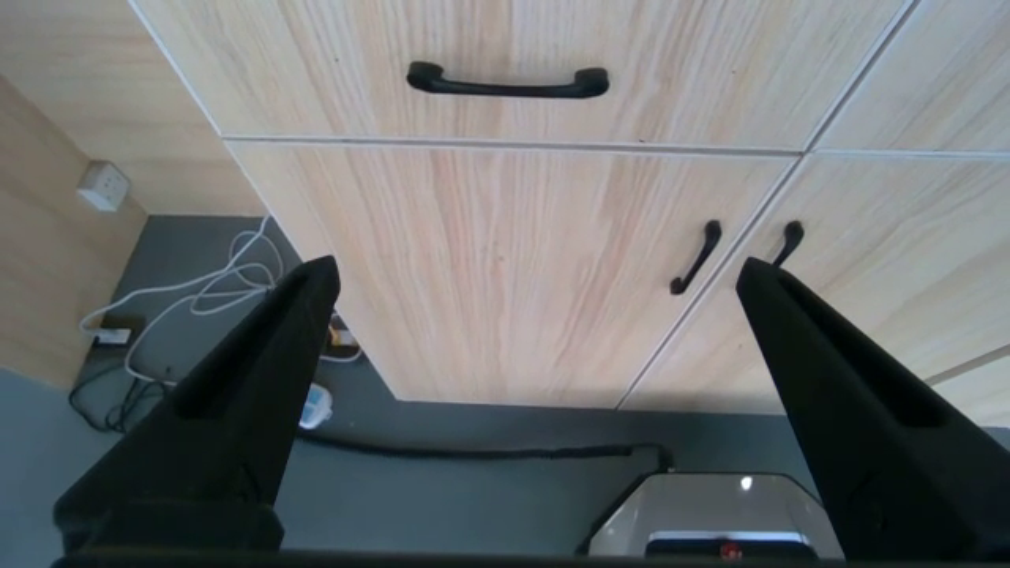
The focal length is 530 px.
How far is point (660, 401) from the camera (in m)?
0.979
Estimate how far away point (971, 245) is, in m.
0.500
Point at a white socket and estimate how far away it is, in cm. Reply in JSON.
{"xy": [103, 186], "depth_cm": 109.6}
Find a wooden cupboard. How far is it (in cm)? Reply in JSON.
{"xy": [505, 269], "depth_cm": 55.8}
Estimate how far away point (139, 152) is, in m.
1.069
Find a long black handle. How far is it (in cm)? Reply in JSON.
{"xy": [507, 90], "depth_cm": 33.1}
